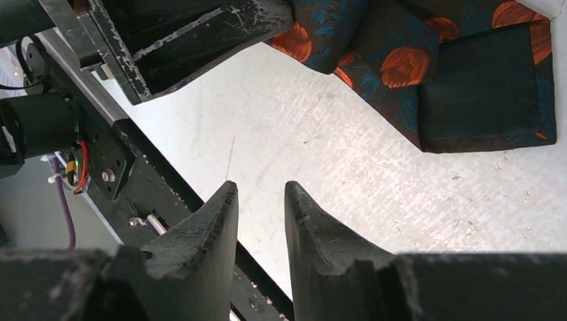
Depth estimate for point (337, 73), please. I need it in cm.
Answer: 21.2 cm.
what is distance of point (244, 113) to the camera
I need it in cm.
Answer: 26.4 cm.
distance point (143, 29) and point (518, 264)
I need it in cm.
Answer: 15.5 cm.
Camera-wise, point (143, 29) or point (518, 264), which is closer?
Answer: Point (518, 264).
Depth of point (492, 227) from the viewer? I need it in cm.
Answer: 19.6 cm.
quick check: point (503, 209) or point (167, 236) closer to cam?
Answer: Point (167, 236).
